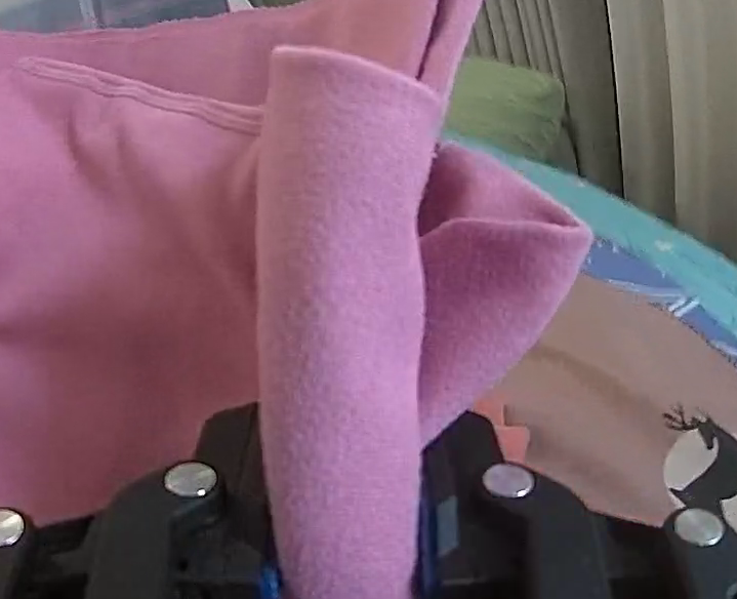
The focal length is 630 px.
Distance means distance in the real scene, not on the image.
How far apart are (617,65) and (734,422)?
0.61 meters

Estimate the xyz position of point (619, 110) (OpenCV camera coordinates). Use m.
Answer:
(0.368, -0.263, 0.835)

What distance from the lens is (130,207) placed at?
0.539ft

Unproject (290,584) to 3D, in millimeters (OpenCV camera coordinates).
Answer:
(-10, 37, 76)

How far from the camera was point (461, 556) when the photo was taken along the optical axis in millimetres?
76

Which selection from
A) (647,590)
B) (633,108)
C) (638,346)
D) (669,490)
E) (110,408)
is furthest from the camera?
(633,108)

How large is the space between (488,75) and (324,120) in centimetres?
75.8

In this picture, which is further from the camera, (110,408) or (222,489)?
(110,408)

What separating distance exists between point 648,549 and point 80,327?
0.486 feet

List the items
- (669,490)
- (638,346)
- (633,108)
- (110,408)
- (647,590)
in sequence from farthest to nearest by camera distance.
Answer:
(633,108)
(638,346)
(669,490)
(110,408)
(647,590)

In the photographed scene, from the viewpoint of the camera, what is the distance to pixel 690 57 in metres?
0.69

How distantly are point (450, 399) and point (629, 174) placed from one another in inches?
35.09

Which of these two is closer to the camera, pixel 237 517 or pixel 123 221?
pixel 237 517

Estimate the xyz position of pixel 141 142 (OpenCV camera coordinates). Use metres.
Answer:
(-0.063, -0.043, 0.164)

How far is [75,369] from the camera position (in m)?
0.16

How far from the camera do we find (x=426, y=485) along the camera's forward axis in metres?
0.09

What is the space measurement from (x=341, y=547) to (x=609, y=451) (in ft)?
1.00

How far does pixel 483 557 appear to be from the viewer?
0.249ft

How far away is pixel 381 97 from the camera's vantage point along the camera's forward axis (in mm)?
79

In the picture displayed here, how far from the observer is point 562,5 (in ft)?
2.52

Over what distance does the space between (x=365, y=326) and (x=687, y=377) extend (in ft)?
1.18

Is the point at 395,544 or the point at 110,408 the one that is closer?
the point at 395,544

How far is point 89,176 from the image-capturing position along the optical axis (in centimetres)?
16.7
